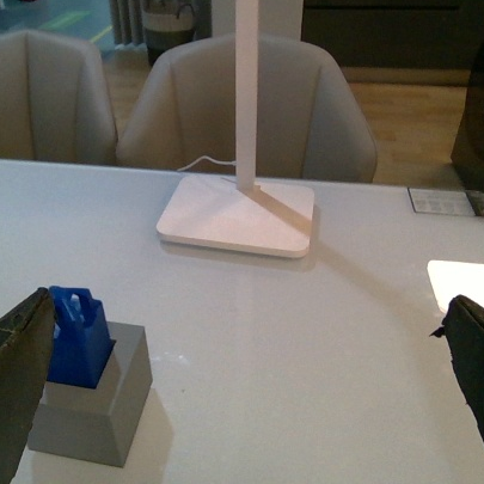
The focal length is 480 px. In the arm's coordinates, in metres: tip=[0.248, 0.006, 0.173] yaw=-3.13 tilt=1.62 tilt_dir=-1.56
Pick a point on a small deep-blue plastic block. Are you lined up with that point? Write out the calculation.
Small deep-blue plastic block: pixel (84, 343)
Spot straight below the gripper: below the picture
Gap right in the picture ~ -0.106 m
Gap up in the picture ~ 0.180 m
Picture right, in the arm's axes = (cos(yaw), sin(yaw)) = (cos(-3.13), sin(-3.13)) = (-1.000, -0.012)
Picture up, in the arm's axes = (-sin(yaw), cos(yaw)) = (0.012, -1.000)
Move = gap right * picture right + gap up * picture up = -0.106 * (-1.000, -0.012) + 0.180 * (0.012, -1.000) = (0.108, -0.179) m
Goal = tip + move = (0.248, 0.006) + (0.108, -0.179) = (0.356, -0.173) m
Length of the move = sqrt(0.108**2 + (-0.179)**2) = 0.209 m
Lined up (within 0.02 m)? 0.209 >= 0.02, so no
